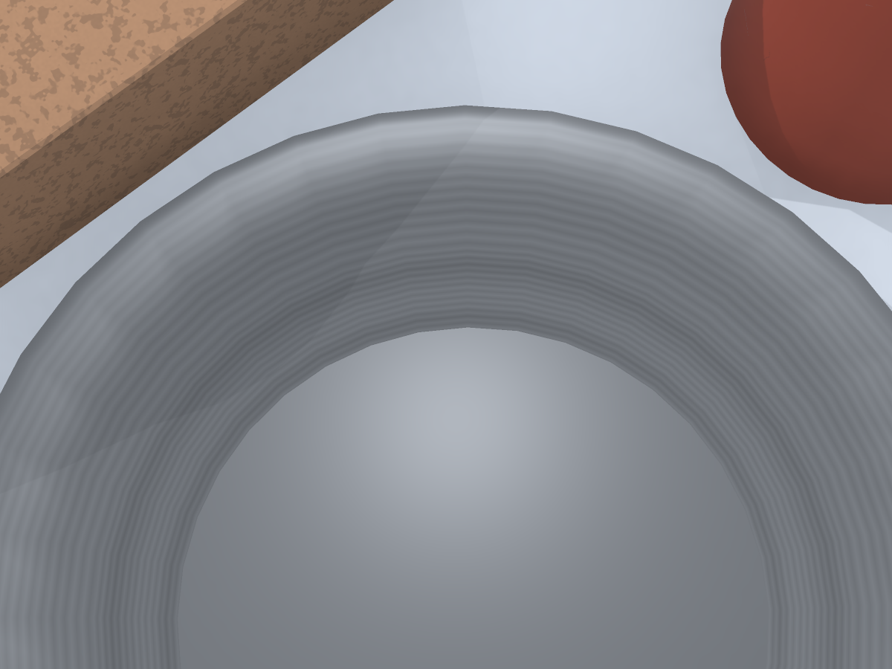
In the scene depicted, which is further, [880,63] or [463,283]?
[463,283]

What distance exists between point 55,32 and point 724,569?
163 mm

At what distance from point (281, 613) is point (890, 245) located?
0.476 feet

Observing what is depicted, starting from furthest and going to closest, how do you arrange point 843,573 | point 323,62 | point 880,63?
point 323,62, point 843,573, point 880,63

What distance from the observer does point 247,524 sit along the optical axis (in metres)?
0.32

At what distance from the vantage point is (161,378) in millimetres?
323

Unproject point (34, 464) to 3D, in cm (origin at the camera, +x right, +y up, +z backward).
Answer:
(-7.9, -2.5, -31.6)

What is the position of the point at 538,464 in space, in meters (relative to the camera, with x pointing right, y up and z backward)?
(0.018, -0.026, -0.327)

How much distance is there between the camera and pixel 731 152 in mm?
346

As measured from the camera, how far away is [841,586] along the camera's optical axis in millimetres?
316

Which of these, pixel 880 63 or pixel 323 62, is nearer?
pixel 880 63

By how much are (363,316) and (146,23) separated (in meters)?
0.07

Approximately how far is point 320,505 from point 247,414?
23 millimetres

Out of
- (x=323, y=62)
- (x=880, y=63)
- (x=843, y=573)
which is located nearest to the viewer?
(x=880, y=63)

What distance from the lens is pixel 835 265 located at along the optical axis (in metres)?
0.32

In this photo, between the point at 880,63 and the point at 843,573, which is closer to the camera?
the point at 880,63

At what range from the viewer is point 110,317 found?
12.71 inches

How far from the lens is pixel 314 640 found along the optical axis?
0.32 meters

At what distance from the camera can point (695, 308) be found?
0.33m

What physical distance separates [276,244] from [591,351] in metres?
0.07

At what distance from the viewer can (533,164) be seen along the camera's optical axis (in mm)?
331

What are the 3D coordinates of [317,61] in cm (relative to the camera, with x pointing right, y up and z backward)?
(-2.7, 5.8, -35.1)

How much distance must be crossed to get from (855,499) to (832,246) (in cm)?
5.5
